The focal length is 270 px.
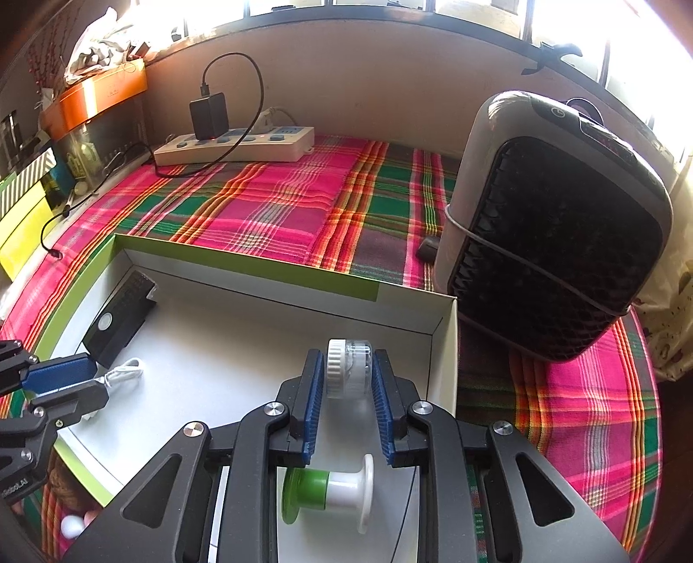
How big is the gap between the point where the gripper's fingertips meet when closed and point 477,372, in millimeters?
74

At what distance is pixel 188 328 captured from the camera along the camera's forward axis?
0.463 feet

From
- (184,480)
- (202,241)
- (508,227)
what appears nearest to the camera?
(184,480)

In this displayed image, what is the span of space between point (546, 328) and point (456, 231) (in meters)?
0.070

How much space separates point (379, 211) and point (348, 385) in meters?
0.165

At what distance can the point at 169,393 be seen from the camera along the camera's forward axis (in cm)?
11.5

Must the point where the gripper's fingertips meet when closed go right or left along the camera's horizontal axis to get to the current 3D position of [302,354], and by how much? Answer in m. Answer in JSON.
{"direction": "left", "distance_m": 0.023}

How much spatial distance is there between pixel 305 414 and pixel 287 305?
3.33 inches

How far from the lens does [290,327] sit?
14.5 centimetres

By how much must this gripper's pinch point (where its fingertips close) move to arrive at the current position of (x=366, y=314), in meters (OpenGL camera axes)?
(0.010, 0.024, -0.012)

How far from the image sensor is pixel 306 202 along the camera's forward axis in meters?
0.229

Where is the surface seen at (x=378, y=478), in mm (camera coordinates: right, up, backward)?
(15, -84, -97)

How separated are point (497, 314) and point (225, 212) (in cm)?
22.7

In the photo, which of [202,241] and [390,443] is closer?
[390,443]

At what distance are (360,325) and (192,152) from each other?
1.114ft

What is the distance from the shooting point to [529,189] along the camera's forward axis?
81 mm

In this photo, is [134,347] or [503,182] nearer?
[503,182]

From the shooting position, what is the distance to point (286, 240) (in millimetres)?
195

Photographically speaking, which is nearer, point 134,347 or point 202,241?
point 134,347

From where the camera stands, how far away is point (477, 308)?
0.417ft

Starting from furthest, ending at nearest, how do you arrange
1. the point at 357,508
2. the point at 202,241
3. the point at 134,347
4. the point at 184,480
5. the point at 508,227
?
the point at 202,241, the point at 134,347, the point at 508,227, the point at 357,508, the point at 184,480

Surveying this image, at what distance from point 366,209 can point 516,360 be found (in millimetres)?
169

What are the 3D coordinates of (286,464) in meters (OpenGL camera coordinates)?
(-0.017, -0.051, -0.066)

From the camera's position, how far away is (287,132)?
29.5 centimetres

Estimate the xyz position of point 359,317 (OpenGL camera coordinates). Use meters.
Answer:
(0.008, -0.015, -0.145)

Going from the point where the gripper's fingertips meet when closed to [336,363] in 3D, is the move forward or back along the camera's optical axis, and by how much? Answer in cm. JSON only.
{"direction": "back", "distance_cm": 2.4}

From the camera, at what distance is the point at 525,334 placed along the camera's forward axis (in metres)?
0.118
